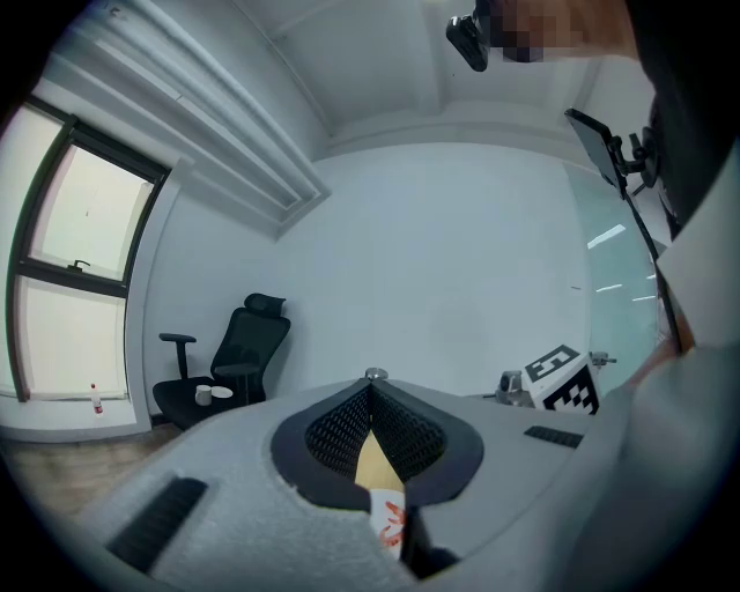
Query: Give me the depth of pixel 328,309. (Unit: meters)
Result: Pixel 328,309 sits about 1.22 metres away.
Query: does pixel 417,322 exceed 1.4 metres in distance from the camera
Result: Nope.
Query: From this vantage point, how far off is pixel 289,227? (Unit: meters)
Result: I'd estimate 1.50 metres.
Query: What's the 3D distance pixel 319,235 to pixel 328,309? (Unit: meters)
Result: 0.62 metres or so.
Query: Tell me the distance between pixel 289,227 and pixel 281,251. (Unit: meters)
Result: Estimated: 0.25 metres.
